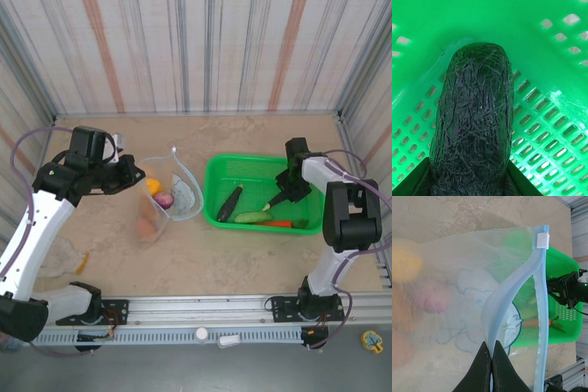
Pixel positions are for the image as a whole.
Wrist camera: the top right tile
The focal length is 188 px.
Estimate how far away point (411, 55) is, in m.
0.109
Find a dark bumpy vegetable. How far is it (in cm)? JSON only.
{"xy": [471, 134], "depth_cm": 7.6}
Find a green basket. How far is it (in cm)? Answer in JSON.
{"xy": [561, 134], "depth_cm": 10.9}
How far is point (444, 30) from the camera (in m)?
0.102
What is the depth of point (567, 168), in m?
0.114
